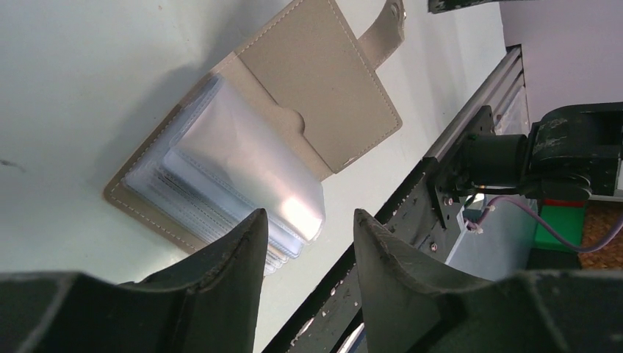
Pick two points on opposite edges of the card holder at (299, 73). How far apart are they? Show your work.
Actual size: about 10.1 cm
Opposite edges: (216, 67), (335, 172)
Size in the image = sqrt((335 - 216)^2 + (172 - 67)^2) = 159 px
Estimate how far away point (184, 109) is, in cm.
16.1
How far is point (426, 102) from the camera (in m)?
0.34
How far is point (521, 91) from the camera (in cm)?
57.0
